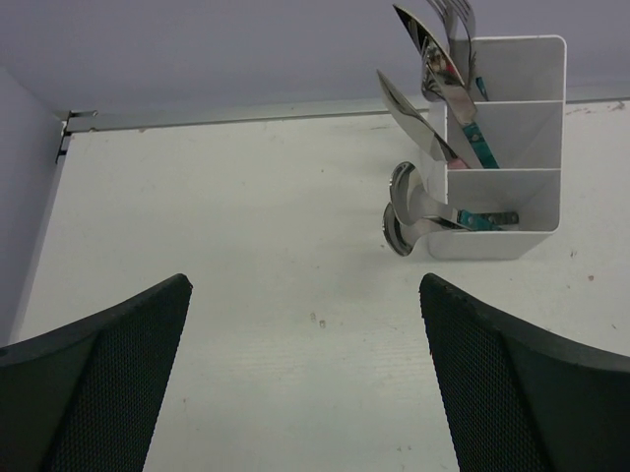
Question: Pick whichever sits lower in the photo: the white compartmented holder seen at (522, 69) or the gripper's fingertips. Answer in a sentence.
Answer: The gripper's fingertips are lower in the photo.

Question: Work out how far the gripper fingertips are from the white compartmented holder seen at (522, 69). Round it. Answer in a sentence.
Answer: The white compartmented holder seen at (522, 69) sits 31 centimetres from the gripper's fingertips.

